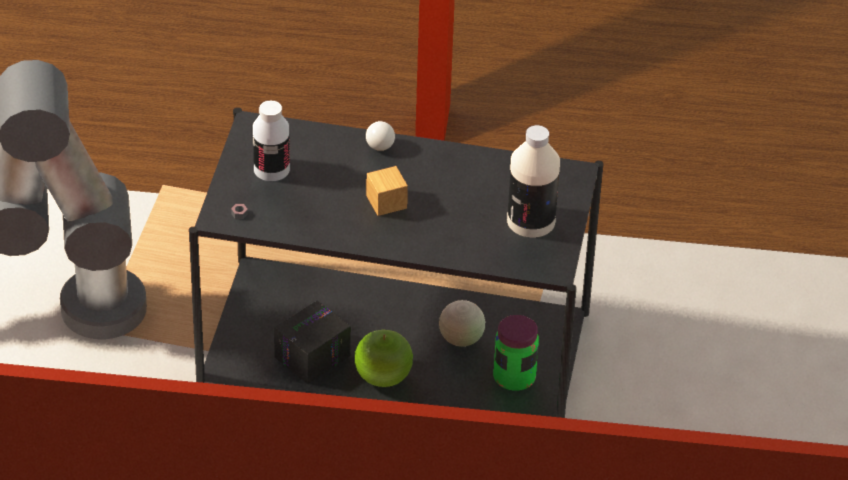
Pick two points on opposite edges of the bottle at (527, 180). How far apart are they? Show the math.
True size: about 6.3 cm
Endpoints: (510, 179), (557, 183)
Size in pixels = sqrt((557 - 510)^2 + (183 - 179)^2) = 47 px
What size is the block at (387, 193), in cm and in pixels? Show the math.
True size: about 5.7 cm
Endpoints: (382, 170), (392, 211)
Size in pixels = sqrt((392 - 382)^2 + (211 - 170)^2) = 42 px
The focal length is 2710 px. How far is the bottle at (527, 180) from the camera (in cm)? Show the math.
Distance from the camera = focal length * true size / size in pixels = 2710 * 6.3 / 47 = 363.3 cm
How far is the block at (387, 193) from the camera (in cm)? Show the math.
Distance from the camera = focal length * true size / size in pixels = 2710 * 5.7 / 42 = 367.8 cm
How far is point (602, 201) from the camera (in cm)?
550.7
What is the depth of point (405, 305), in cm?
397.9
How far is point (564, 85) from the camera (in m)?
5.76
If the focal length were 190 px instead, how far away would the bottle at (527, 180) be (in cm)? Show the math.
Distance from the camera = focal length * true size / size in pixels = 190 * 6.3 / 47 = 25.5 cm
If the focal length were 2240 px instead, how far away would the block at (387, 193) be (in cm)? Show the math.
Distance from the camera = focal length * true size / size in pixels = 2240 * 5.7 / 42 = 304.0 cm
